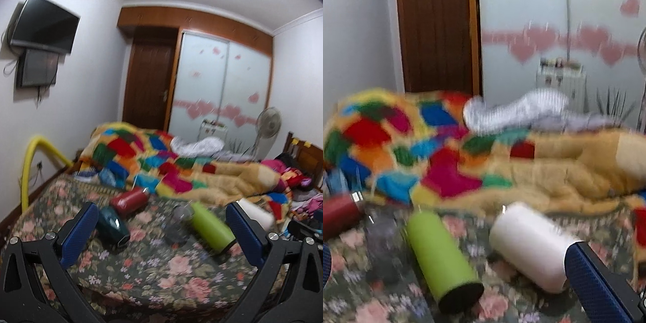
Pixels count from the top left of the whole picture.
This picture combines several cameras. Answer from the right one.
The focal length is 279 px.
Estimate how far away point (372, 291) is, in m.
0.384
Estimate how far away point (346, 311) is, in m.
0.351
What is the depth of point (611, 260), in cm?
42.5
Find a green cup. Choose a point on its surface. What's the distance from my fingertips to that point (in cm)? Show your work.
Where the fingertips would meet: at (447, 243), depth ≈ 12.9 cm
Green cup: at (443, 261), depth ≈ 35.8 cm
Forward = object depth − fingertip depth = 35.8 − 12.9 = 22.9 cm
Right of the fingertips ≈ -0.3 cm
Down from the fingertips ≈ 9.0 cm
Total distance = √(forward² + right² + down²) = √(22.9² + (-0.3)² + 9.0²) = 24.6 cm
